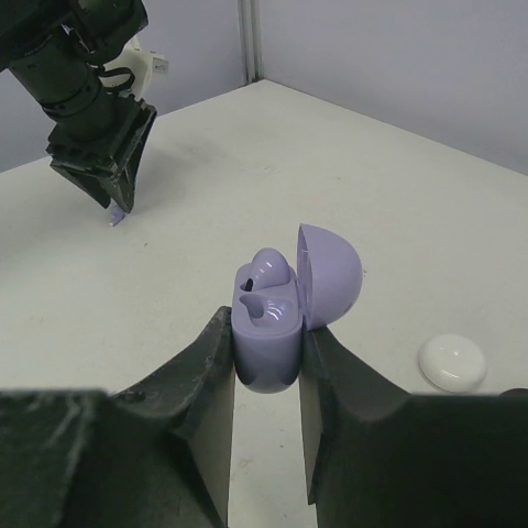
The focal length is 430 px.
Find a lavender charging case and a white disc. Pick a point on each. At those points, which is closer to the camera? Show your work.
Lavender charging case: pixel (270, 316), depth ≈ 12.2 cm
White disc: pixel (451, 360), depth ≈ 32.5 cm
Compare the depths: 12.2 < 32.5
Closer: lavender charging case
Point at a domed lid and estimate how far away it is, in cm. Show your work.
Location: (329, 264)
Edges: (330, 231), (330, 323)
Size in the image = 323 - 231 = 92 px
Actual size ≈ 2.7 cm
Distance = focal length × actual size / size in the image = 430 × 2.7 / 92 = 12.6 cm
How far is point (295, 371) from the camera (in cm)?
12.3
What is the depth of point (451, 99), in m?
0.60
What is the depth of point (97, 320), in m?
0.39
